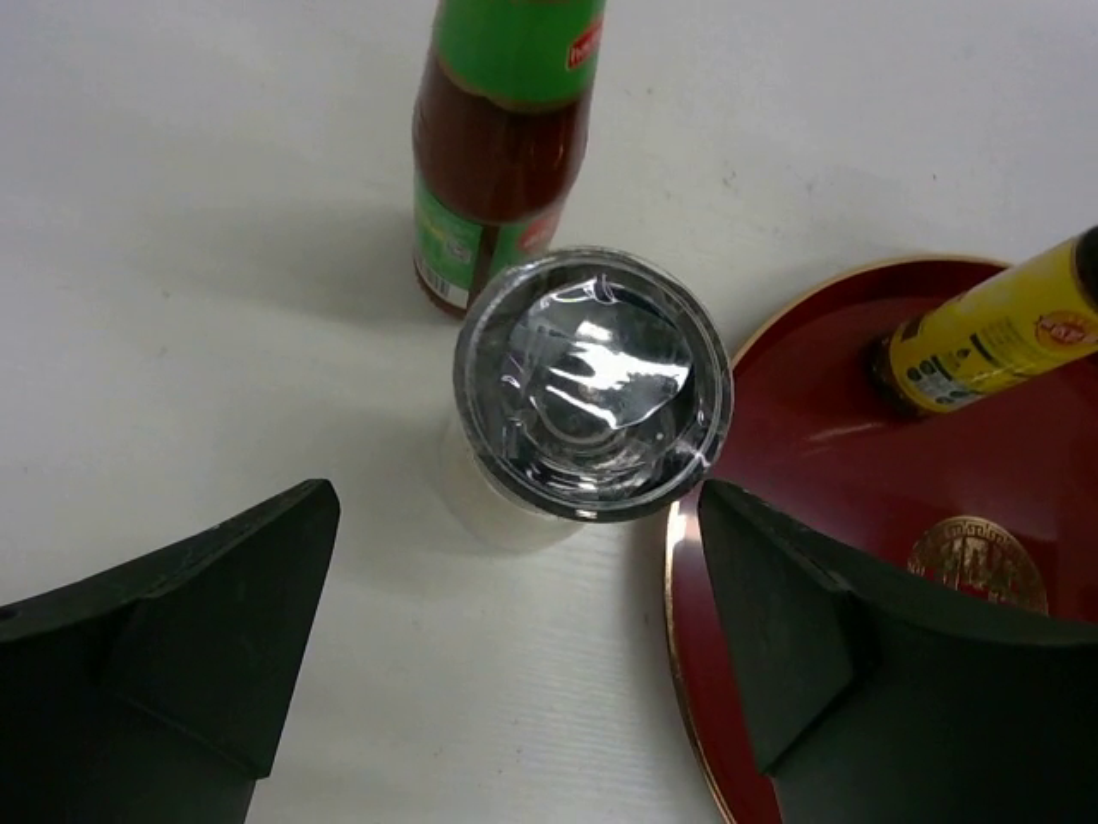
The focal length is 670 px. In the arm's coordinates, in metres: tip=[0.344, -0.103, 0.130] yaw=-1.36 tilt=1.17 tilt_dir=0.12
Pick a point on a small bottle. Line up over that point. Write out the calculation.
Small bottle: pixel (1026, 321)
Spot straight below the gripper: (515, 496)
Error right in the image ~ 0.182 m
Error up in the image ~ 0.070 m
Image right, in the arm's axes = (cos(yaw), sin(yaw)) = (cos(-1.36), sin(-1.36)) = (0.209, -0.978)
Image up, in the arm's axes = (-sin(yaw), cos(yaw)) = (0.978, 0.209)
Move = error right * image right + error up * image up = 0.182 * (0.209, -0.978) + 0.070 * (0.978, 0.209) = (0.106, -0.163) m
Target = tip + move = (0.344, -0.103) + (0.106, -0.163) = (0.450, -0.266) m
Length of the move = sqrt(0.106**2 + (-0.163)**2) = 0.194 m
Lined up to begin with (within 0.02 m)? 0.194 >= 0.02, so no
